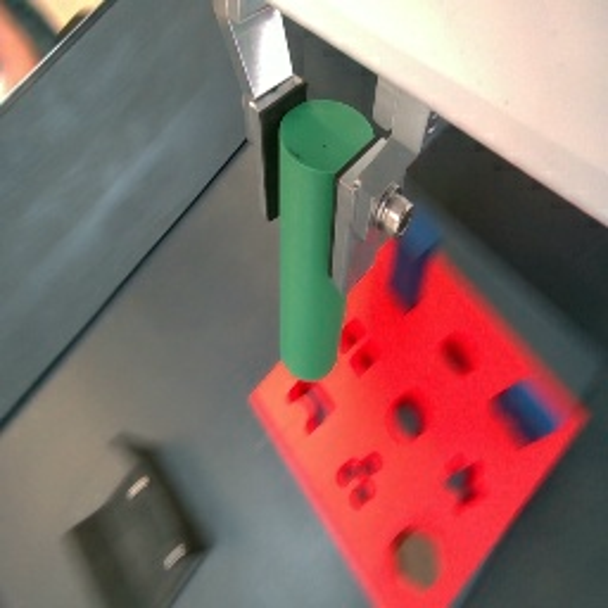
Prompt: Estimate depth: the point at (67, 352).
Response: 50.8 cm.

Prompt: What's the camera depth reading for the point at (473, 469)?
Response: 35.1 cm.

Prompt: the depth at the point at (328, 74)?
Response: 51.2 cm.

Prompt: Range to the point at (91, 217)?
Response: 49.5 cm.

Prompt: Checking: how far is the point at (198, 86) from my camera right now?
Response: 52.6 cm.

Prompt: How far does the point at (136, 559) lie from the point of view of this shot?
Response: 41.1 cm.

